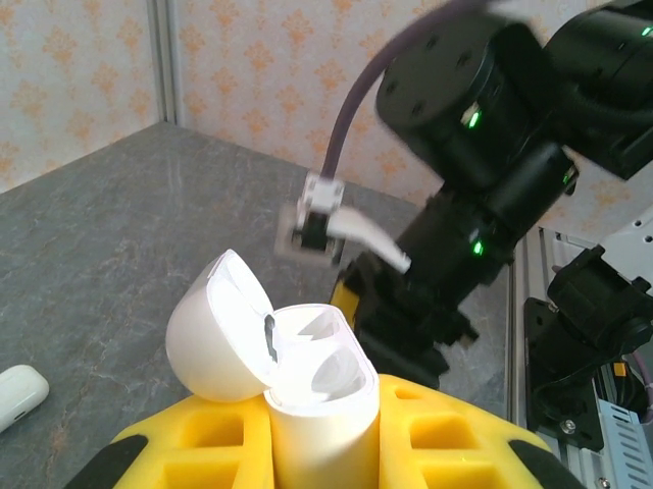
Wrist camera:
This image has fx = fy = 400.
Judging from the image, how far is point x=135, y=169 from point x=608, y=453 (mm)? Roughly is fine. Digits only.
727

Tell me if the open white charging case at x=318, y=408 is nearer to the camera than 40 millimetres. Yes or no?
No

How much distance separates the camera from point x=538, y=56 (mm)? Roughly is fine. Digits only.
174

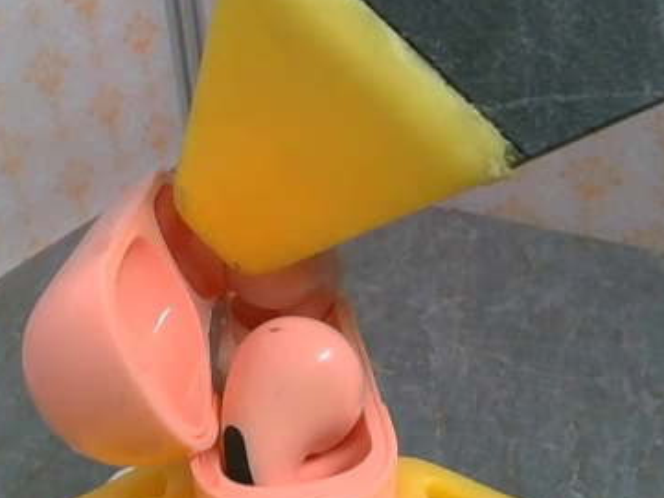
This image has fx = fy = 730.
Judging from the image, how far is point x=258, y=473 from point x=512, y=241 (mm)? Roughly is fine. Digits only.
662

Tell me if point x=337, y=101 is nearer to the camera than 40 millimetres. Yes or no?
No

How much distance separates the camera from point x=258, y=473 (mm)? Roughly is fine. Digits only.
70

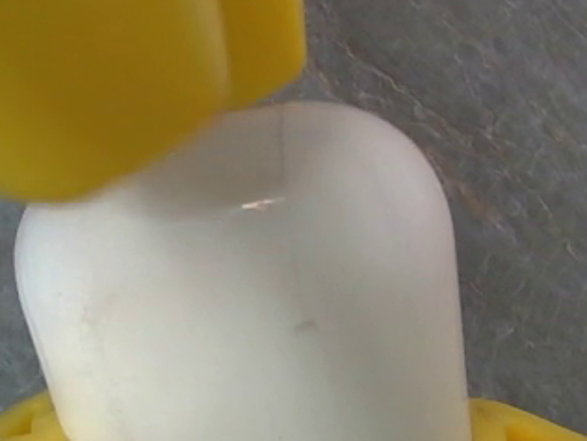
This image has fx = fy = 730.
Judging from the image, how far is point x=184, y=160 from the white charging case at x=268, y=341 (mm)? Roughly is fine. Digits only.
18

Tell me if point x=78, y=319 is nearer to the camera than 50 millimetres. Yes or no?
No

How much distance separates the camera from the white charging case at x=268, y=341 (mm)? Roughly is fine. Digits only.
64

